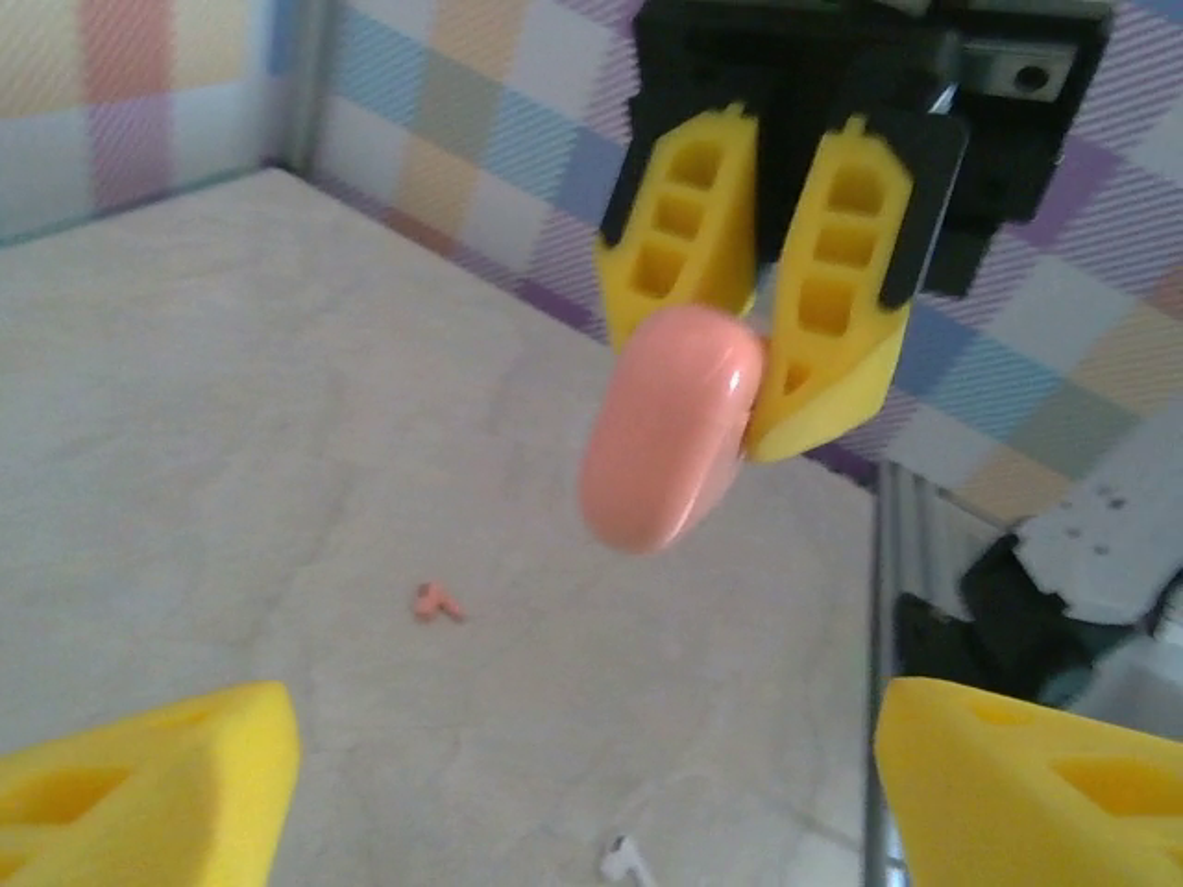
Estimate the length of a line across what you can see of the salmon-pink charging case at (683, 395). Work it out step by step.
Real size ≈ 4.4 cm
Edge pixels: (631, 551), (712, 309)
Size in the image = √((712 − 631)² + (551 − 309)²) = 255 px
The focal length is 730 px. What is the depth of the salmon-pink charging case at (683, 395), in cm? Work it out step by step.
Distance = focal length × real size ÷ size in the image = 730 × 4.4 ÷ 255 = 12.6 cm
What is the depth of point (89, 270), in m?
0.543
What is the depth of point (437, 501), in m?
0.500
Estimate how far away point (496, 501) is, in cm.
52.2
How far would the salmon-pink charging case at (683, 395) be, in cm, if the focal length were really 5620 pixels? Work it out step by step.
Distance = focal length × real size ÷ size in the image = 5620 × 4.4 ÷ 255 = 97.0 cm
